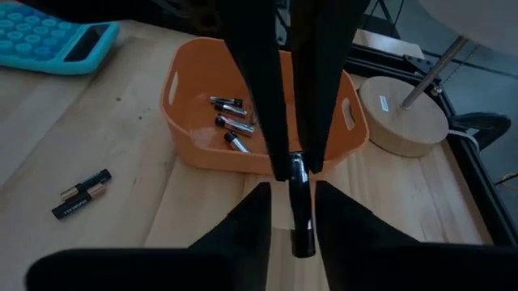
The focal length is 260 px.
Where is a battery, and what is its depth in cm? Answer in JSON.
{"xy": [297, 164], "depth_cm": 10.5}
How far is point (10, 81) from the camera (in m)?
0.307
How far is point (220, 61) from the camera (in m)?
0.326
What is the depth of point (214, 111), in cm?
33.9
